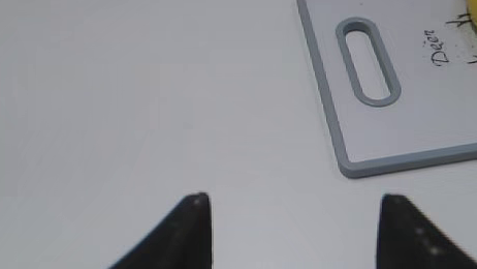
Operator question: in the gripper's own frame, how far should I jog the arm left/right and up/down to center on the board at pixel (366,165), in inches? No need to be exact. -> 2 inches to the right / 4 inches down
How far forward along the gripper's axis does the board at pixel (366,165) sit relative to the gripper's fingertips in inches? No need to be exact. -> 9 inches
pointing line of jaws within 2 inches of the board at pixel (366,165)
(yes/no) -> no
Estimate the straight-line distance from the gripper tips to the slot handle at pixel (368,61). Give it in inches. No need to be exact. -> 14 inches
